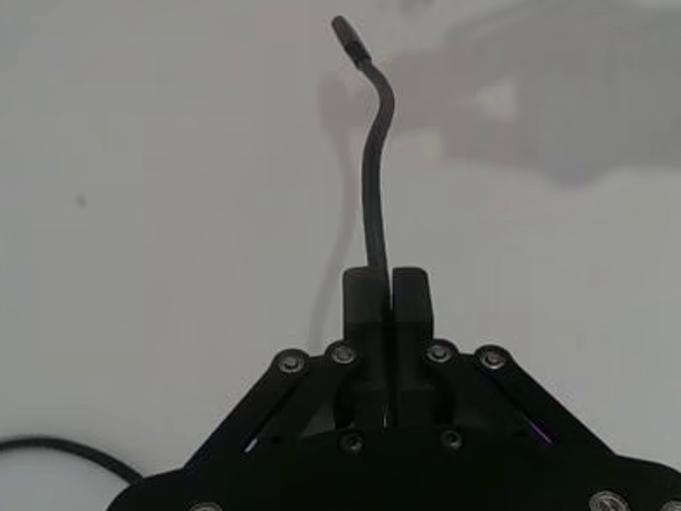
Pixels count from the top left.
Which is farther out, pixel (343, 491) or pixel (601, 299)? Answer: Pixel (601, 299) is the more distant one.
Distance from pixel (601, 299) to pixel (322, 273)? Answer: 4.2 inches
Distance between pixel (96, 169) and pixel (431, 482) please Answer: That's roughly 11.1 inches.
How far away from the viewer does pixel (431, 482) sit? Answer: Estimated at 4.1 inches.
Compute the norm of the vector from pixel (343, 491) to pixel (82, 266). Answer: It's about 9.7 inches.
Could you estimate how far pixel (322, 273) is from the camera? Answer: I'd estimate 10.8 inches.
